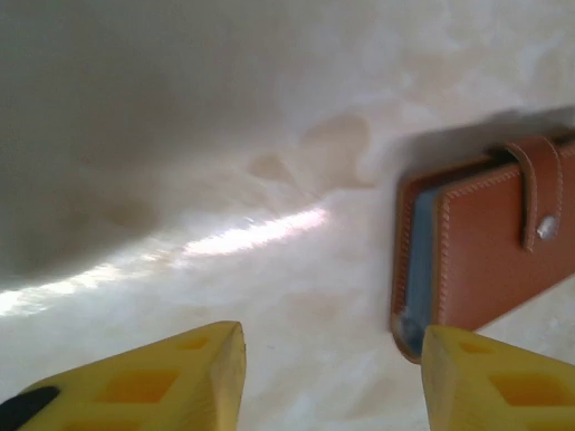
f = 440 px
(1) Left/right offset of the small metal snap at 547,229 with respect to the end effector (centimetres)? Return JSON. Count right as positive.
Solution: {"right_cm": 8.1}
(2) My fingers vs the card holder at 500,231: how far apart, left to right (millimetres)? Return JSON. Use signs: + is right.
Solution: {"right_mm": 59}
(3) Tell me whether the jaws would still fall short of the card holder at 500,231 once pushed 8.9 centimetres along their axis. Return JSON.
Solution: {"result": false}
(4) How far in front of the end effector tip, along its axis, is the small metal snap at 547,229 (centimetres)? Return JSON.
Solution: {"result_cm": 7.3}
